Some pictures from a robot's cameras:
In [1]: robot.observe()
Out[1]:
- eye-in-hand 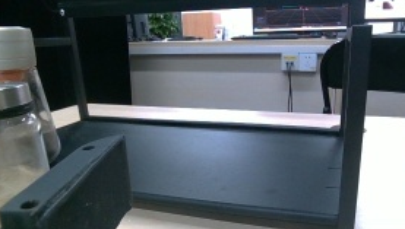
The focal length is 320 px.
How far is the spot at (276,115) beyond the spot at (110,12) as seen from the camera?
3.8in

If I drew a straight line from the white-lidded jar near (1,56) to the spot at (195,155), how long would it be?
9.1in

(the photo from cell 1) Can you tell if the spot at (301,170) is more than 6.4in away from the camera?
Yes

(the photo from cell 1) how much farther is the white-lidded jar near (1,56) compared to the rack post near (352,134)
5.7in

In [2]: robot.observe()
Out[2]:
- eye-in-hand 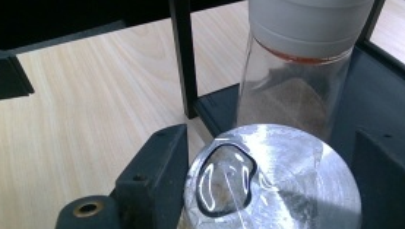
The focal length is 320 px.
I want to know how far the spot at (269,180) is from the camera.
2.6in

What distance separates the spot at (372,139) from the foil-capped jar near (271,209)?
1.2in

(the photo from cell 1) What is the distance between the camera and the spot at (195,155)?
16.1in

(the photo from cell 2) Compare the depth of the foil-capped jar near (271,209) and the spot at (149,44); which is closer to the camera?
The foil-capped jar near (271,209)

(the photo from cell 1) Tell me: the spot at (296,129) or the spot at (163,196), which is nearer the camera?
The spot at (163,196)

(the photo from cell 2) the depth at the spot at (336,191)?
2.5in

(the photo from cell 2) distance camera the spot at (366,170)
2.9in

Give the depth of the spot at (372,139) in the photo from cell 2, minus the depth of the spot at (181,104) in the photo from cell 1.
-79.1in

